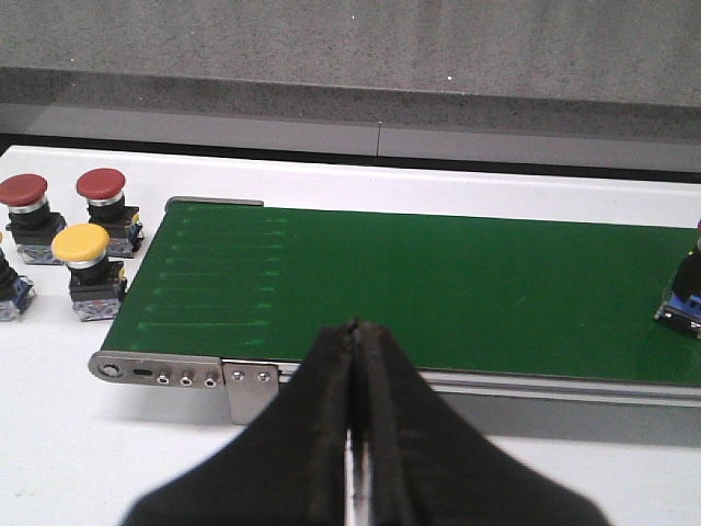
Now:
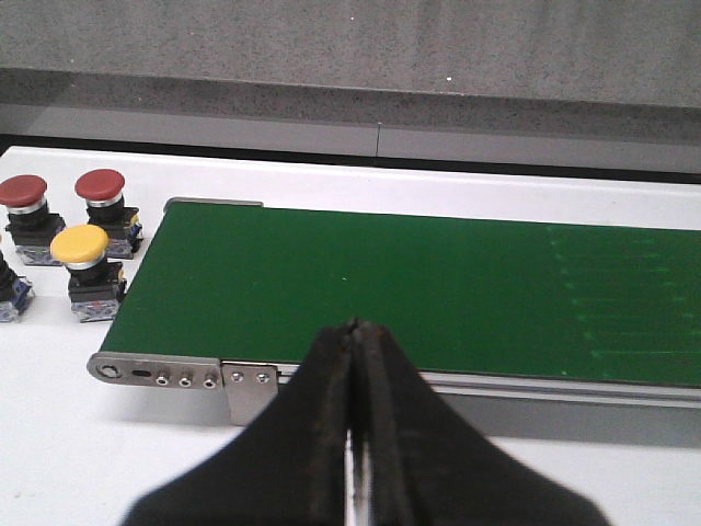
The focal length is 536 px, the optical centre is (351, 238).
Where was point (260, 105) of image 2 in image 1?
[260, 104]
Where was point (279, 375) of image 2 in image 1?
[280, 374]
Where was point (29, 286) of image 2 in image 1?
[29, 285]
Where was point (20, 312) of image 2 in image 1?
[21, 311]
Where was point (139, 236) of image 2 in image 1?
[140, 235]
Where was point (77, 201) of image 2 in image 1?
[77, 200]
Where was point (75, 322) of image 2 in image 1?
[75, 321]
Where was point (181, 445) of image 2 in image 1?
[182, 444]
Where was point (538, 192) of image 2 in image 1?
[539, 191]
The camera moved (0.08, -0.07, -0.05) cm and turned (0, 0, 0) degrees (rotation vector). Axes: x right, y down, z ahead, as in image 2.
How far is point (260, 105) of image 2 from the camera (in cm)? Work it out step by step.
In image 1: (260, 104)
Lens distortion: small
With the camera's turn undone = (260, 104) rotated by (0, 0, 0) degrees = (260, 104)
Disparity in y = 104 - 105 = -1 px, too small to triangulate
Estimated depth ≈ 56.3 cm
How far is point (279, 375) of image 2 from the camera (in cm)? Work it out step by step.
In image 1: (280, 374)
Lens distortion: small
With the camera's turn undone = (280, 374) rotated by (0, 0, 0) degrees = (280, 374)
Disparity in x = 280 - 279 = 1 px, too small to triangulate
Estimated depth ≈ 33.2 cm
